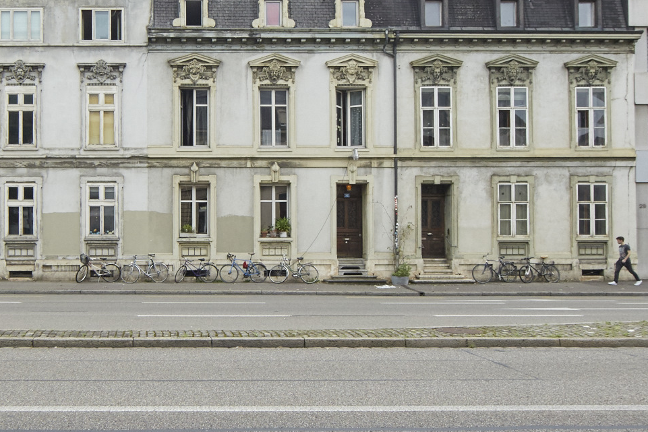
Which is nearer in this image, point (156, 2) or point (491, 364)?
point (491, 364)

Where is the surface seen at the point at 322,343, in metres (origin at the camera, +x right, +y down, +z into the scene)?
(-0.06, 1.88, 10.46)

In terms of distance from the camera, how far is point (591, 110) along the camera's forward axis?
95.1ft

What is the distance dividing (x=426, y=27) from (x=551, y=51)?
4838 millimetres

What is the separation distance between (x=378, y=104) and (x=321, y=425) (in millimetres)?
22229

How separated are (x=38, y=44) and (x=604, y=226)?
22488mm

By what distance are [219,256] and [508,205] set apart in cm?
1118

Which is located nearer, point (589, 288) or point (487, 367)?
point (487, 367)

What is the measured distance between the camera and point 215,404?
668cm

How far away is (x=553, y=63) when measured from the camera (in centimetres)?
2873

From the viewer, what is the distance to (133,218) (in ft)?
83.2

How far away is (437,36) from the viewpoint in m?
27.7

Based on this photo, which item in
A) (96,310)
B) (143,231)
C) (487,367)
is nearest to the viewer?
(487,367)

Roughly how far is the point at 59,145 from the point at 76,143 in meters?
0.64

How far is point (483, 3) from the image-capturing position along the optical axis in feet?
93.8

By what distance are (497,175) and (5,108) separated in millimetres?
18771

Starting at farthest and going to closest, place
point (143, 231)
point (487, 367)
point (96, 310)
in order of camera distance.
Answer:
1. point (143, 231)
2. point (96, 310)
3. point (487, 367)

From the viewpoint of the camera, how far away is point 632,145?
2925 cm

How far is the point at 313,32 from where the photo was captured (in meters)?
26.7

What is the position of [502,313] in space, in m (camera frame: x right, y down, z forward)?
(3.80, 2.16, 16.30)

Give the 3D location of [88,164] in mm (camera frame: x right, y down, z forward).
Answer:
(-8792, -1957, 25156)

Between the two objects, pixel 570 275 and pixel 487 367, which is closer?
pixel 487 367

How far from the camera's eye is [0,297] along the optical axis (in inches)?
746
